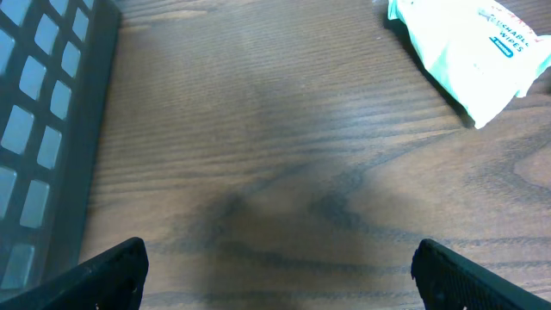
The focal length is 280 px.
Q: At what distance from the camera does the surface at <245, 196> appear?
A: It's about 197 millimetres away.
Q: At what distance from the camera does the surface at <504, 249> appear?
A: It's about 160 millimetres away.
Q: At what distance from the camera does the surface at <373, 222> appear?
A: It's about 177 millimetres away.
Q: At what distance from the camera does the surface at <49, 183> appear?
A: It's about 175 millimetres away.
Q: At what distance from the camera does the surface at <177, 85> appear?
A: It's about 246 millimetres away.
